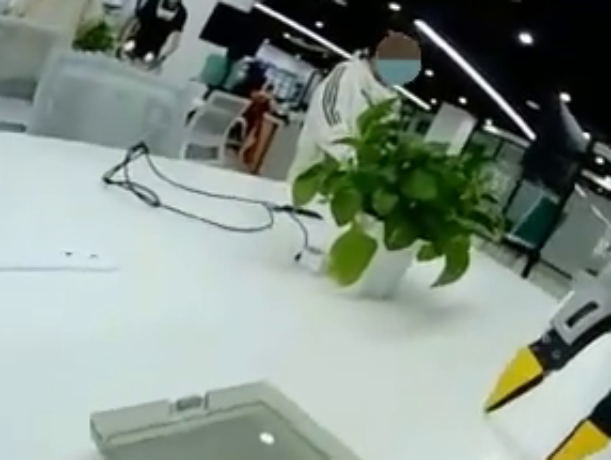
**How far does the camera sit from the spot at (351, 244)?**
67.7 cm

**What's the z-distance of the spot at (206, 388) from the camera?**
36.9 cm

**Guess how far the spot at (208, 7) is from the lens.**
488.7 cm

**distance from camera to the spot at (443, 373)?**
56.6 cm

